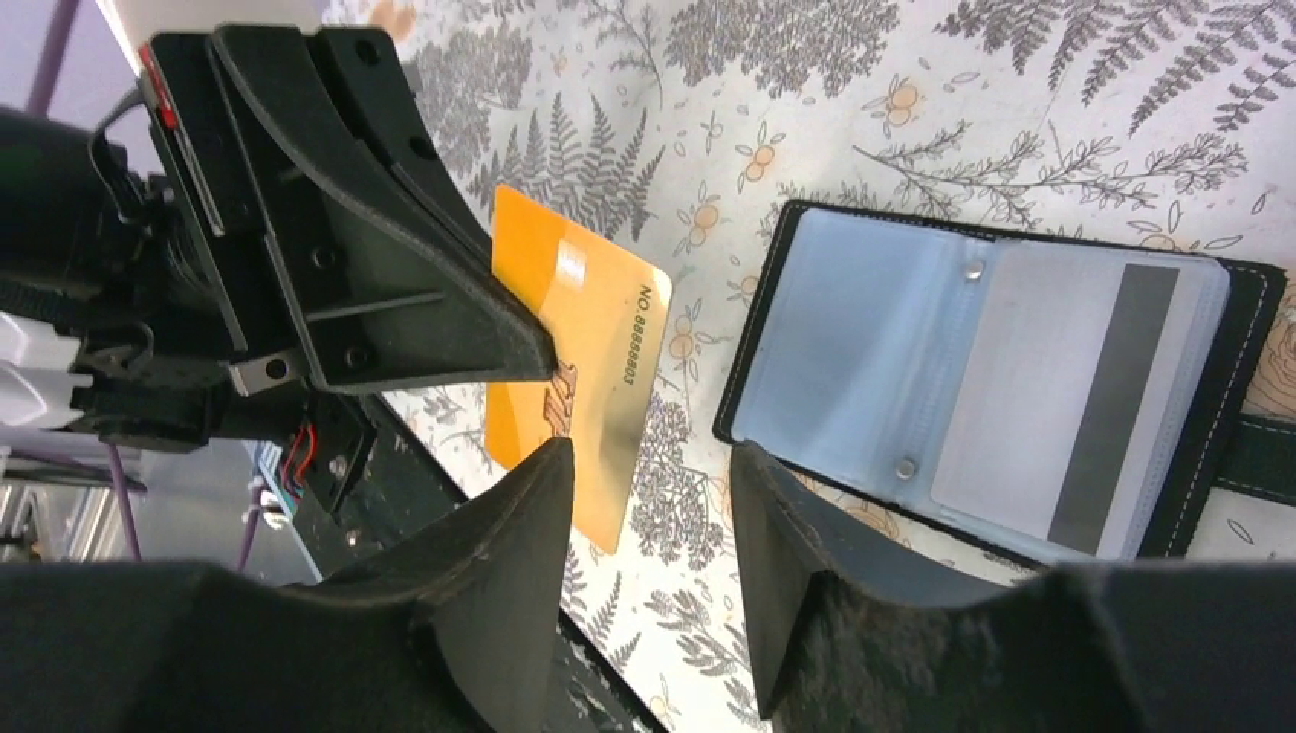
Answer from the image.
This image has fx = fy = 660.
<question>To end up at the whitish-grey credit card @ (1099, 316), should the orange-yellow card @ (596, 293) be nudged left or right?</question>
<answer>right</answer>
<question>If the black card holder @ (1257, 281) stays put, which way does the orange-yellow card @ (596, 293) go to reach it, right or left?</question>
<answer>right</answer>
